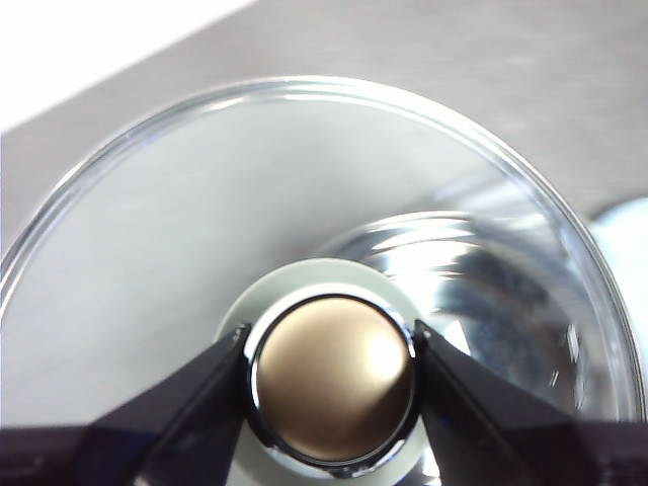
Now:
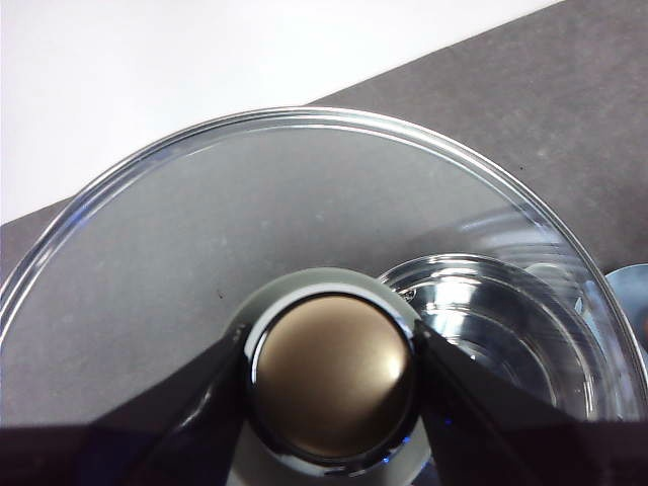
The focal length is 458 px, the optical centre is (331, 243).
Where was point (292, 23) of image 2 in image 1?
out of view
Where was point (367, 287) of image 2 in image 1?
moved
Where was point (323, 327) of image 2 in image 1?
moved
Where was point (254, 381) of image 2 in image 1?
moved
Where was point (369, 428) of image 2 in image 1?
moved
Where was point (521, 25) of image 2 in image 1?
out of view
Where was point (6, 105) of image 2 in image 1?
out of view
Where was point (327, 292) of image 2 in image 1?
moved
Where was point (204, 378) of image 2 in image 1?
on the gripper
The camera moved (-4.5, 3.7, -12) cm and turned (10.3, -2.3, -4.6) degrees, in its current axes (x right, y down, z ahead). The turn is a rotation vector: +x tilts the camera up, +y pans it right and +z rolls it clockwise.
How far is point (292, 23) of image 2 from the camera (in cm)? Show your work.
Same point in image 1: out of view, so can't triangulate
Depth ≈ 65.8 cm
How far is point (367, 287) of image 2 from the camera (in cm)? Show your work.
Same point in image 1: it moved, so can't triangulate
Depth ≈ 11.4 cm
